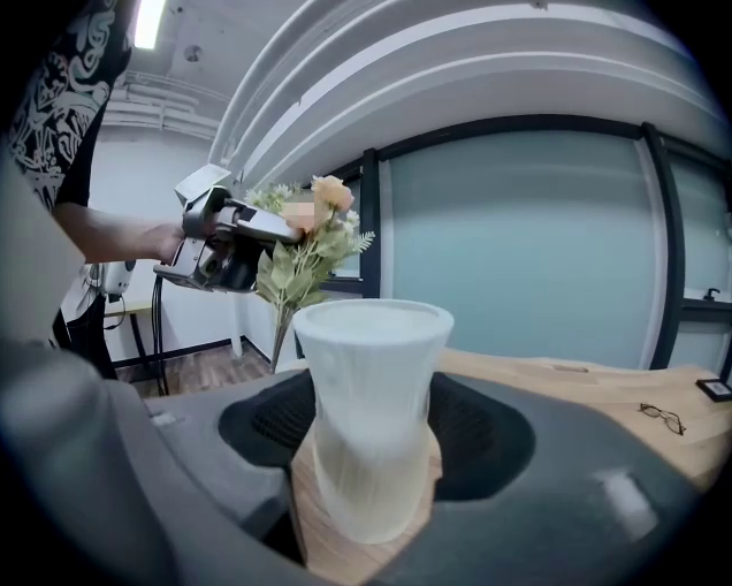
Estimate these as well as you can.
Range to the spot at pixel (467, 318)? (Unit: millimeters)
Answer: 853 millimeters
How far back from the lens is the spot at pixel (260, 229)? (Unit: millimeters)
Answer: 156 millimeters
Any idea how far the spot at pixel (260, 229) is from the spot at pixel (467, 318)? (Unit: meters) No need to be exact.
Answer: 0.98 meters
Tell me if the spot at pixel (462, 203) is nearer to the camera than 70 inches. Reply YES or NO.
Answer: YES
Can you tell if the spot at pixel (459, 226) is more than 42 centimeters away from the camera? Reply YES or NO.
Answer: YES
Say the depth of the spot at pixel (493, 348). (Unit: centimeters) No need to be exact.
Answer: 78 centimeters
